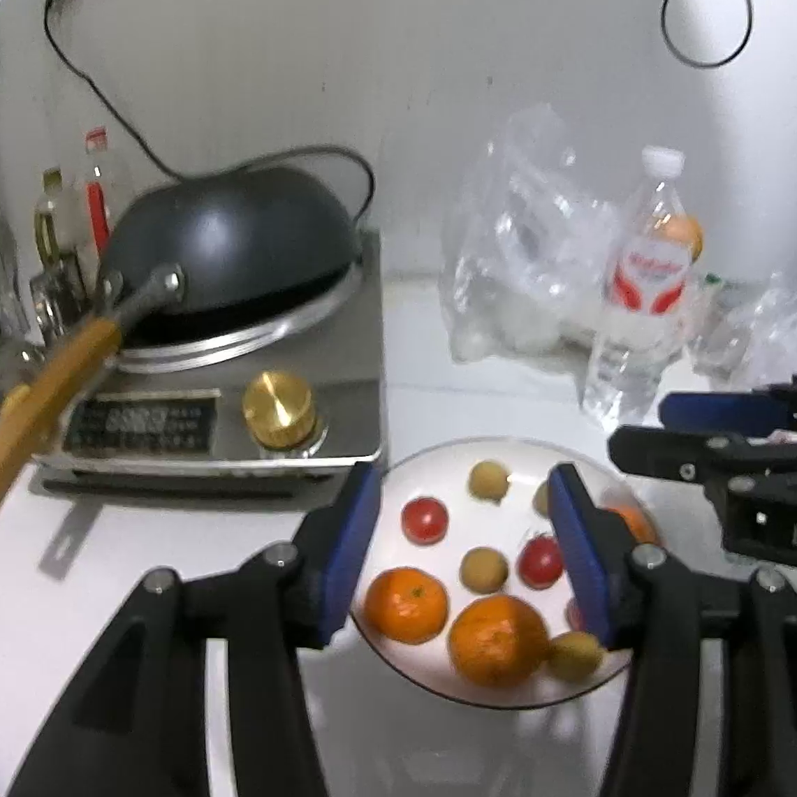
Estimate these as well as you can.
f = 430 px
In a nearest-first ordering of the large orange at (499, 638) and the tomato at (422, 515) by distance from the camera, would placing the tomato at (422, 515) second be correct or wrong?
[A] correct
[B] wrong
[A] correct
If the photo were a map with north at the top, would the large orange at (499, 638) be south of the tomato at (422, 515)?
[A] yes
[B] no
[A] yes
